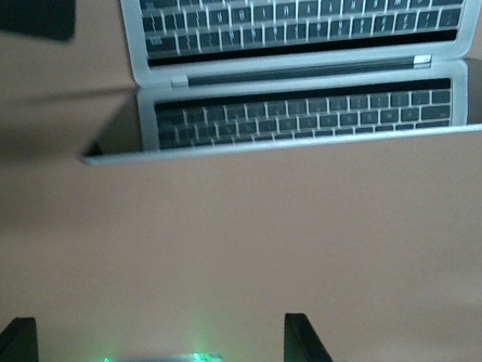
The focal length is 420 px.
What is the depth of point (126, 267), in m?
0.514
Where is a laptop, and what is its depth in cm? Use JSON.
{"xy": [288, 23], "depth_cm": 35.8}
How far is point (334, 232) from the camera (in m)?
0.488
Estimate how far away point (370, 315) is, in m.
0.563
